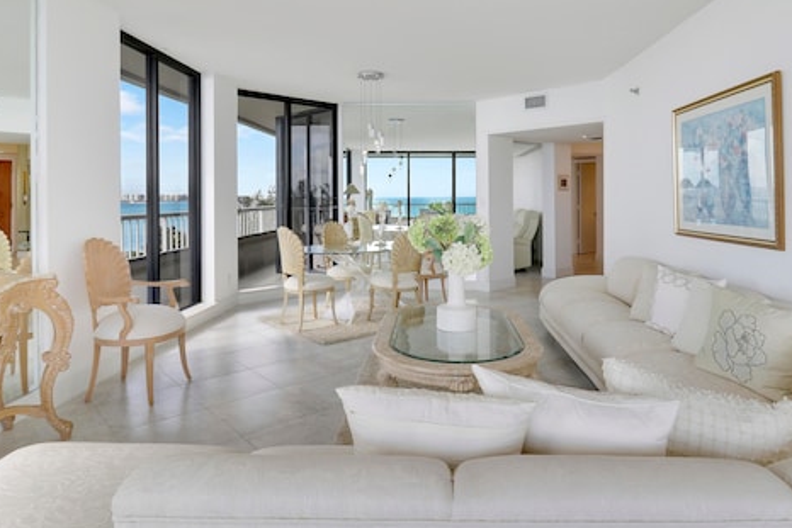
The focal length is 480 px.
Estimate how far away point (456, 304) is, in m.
2.83
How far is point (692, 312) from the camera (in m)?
2.55
